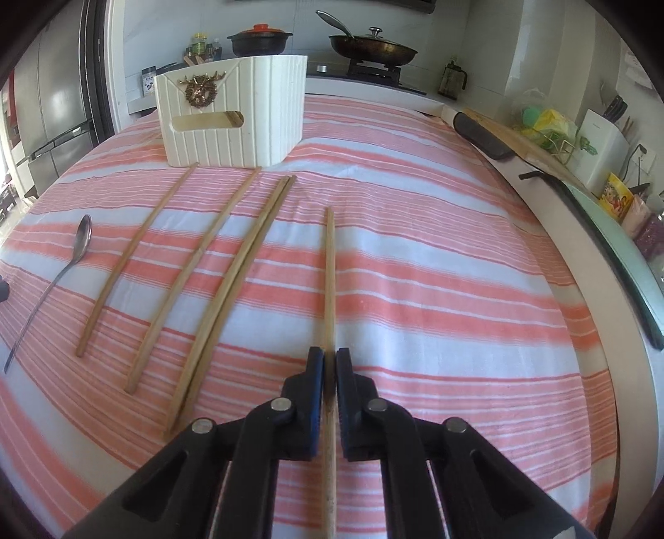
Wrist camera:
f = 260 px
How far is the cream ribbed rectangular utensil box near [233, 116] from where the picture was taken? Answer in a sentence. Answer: The range from the camera to the cream ribbed rectangular utensil box near [233, 116] is 7.8 inches.
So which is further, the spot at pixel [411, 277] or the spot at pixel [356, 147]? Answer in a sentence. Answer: Ranking the spot at pixel [411, 277] and the spot at pixel [356, 147] by depth, the farther comes out as the spot at pixel [356, 147].
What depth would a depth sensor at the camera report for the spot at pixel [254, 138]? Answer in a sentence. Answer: The camera is separated from the spot at pixel [254, 138] by 8.5 inches.
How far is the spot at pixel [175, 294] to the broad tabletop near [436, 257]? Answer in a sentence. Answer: A straight line from the spot at pixel [175, 294] to the broad tabletop near [436, 257] would be 7.3 inches long.
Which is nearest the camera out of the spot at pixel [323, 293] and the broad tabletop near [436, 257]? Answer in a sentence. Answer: Comparing the spot at pixel [323, 293] and the broad tabletop near [436, 257], the smaller distance from the camera belongs to the spot at pixel [323, 293].
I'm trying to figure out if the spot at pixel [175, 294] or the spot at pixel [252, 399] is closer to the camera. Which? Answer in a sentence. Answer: Out of the spot at pixel [175, 294] and the spot at pixel [252, 399], closest to the camera is the spot at pixel [252, 399].
